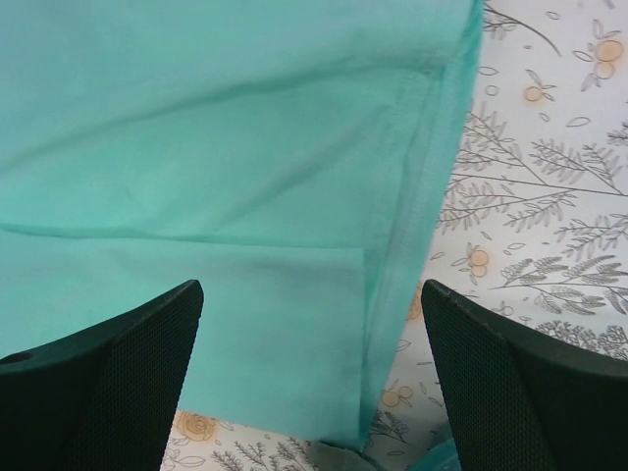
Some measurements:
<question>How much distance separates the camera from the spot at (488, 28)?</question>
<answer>21.4 cm</answer>
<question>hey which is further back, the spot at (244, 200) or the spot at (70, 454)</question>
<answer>the spot at (244, 200)</answer>
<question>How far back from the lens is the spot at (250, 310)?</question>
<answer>25.7 cm</answer>
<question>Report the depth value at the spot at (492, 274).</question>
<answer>23.0 cm</answer>
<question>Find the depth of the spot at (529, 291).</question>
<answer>22.8 cm</answer>
